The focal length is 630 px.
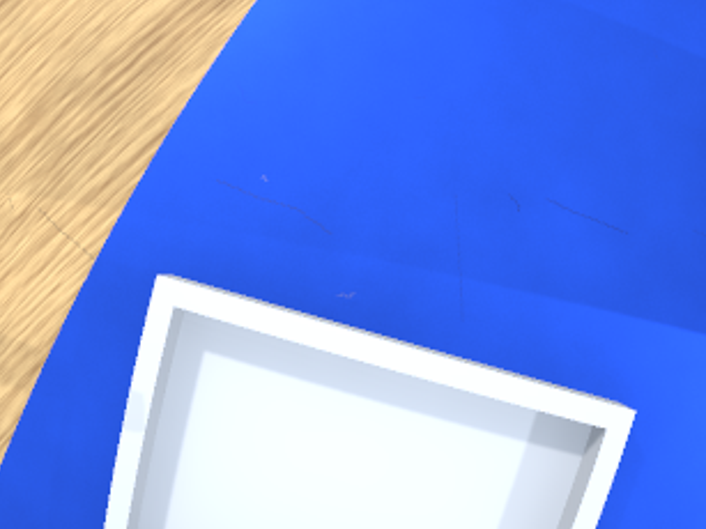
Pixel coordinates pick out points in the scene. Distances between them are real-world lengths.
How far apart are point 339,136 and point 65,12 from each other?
0.363ft

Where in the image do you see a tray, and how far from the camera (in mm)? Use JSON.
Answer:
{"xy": [353, 488], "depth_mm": 183}

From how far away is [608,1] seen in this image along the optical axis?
188 mm

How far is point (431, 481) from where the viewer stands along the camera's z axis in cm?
18.2

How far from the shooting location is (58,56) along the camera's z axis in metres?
0.197

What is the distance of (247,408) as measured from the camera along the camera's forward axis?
0.185 metres

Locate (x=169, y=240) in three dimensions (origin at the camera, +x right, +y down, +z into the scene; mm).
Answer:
(-57, -8, 191)

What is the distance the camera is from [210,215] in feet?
0.627

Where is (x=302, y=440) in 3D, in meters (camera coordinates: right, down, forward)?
(-0.015, 0.053, 0.184)

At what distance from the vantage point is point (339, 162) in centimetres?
19.0

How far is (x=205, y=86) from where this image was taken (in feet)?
0.632

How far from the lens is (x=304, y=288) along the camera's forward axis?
189 millimetres
